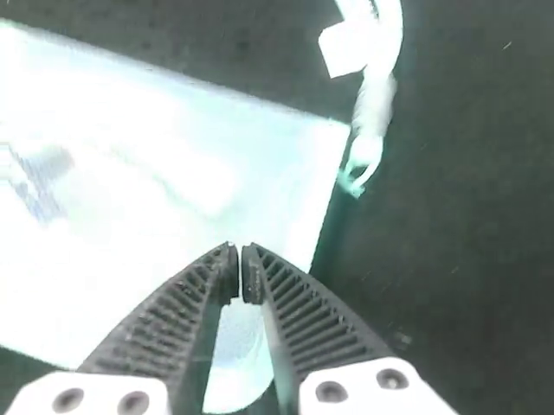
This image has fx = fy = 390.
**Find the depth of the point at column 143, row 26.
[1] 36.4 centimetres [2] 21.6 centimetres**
[2]

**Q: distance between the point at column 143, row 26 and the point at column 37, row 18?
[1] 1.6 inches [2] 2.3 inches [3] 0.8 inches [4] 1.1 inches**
[2]

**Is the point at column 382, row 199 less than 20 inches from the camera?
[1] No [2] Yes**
[2]

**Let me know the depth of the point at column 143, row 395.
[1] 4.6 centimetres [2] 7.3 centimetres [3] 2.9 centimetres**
[2]

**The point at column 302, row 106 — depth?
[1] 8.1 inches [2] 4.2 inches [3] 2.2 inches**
[1]

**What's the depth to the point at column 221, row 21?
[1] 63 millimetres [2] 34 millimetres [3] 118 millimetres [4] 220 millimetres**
[4]

